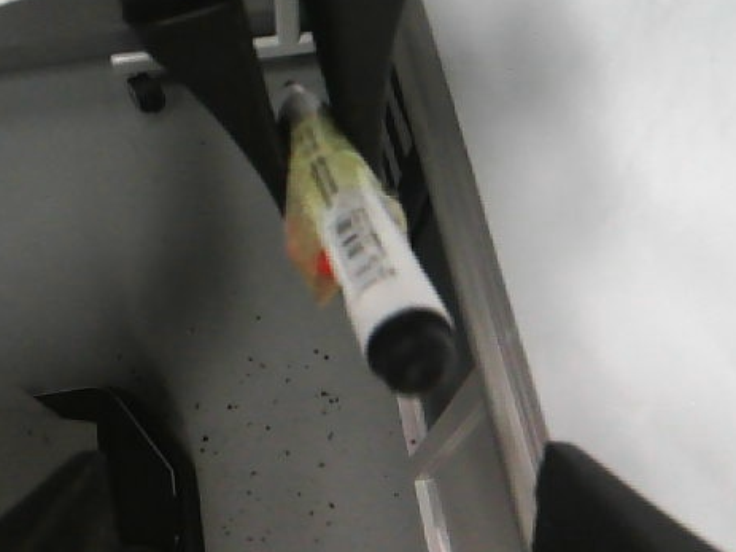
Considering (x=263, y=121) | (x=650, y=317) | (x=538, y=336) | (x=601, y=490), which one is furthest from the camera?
(x=538, y=336)

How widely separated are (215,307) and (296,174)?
101.8 cm

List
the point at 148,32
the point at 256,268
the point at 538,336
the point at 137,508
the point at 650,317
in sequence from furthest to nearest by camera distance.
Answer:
the point at 256,268
the point at 137,508
the point at 538,336
the point at 650,317
the point at 148,32

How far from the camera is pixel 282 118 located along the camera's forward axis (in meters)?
0.197

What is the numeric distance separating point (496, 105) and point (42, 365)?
991 millimetres

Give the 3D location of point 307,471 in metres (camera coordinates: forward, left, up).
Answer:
(1.074, 0.084, -0.272)

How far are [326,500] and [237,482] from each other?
0.125 metres

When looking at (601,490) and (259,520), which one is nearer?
(601,490)

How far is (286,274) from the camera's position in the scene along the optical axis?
1200 mm

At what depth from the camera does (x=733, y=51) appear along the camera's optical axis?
0.802ft

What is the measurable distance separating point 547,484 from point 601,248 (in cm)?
16.5

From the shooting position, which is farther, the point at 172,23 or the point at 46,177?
the point at 46,177

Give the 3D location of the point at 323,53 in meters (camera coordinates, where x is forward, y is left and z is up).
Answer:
(0.175, 0.010, 0.050)

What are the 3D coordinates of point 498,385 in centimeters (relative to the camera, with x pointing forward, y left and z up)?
(28.0, -4.7, -3.9)

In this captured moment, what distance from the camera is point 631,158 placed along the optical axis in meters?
0.262

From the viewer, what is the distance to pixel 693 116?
25.0 cm

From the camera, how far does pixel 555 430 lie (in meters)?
0.266

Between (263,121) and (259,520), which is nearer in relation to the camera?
(263,121)

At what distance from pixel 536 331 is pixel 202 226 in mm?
1007

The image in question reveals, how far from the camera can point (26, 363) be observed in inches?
44.08

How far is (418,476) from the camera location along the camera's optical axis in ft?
2.182

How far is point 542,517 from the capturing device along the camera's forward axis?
0.376 feet
